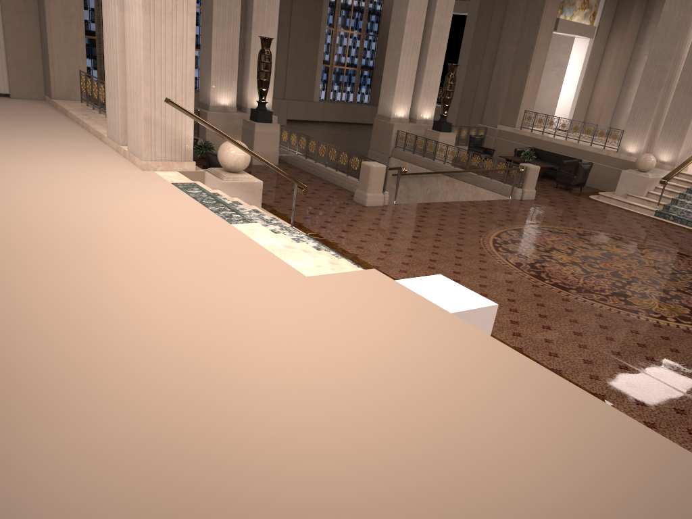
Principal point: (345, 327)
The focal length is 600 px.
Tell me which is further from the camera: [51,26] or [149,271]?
[51,26]

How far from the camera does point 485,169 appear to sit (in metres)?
15.0

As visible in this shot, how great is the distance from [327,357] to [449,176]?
44.1 ft

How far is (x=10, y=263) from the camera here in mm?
4672

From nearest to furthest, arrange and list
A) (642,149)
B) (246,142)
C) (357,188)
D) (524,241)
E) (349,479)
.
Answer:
(349,479), (524,241), (357,188), (246,142), (642,149)

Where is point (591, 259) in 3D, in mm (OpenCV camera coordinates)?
(4397, -1229, 10657)

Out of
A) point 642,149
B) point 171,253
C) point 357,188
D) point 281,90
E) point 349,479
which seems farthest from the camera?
point 281,90

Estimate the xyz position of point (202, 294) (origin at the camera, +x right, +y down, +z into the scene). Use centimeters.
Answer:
(-111, -26, 462)

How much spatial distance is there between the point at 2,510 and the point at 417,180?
16.1 m

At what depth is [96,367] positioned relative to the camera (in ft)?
11.4

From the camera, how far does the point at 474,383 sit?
389cm

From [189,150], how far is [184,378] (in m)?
5.69

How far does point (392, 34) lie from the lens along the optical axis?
684 inches

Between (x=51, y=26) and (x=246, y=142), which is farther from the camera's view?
(x=246, y=142)

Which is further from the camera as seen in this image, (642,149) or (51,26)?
(642,149)

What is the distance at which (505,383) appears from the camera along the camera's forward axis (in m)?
3.95

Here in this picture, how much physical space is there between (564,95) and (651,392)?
19.6m

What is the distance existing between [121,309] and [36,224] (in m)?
2.07

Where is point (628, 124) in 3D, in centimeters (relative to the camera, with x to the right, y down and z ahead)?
(799, -574, 1682)

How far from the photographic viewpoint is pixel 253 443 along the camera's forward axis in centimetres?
302

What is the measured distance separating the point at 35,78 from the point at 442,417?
1270 centimetres

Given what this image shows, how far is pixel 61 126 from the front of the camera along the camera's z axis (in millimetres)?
10187

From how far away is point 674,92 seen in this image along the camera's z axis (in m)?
15.7
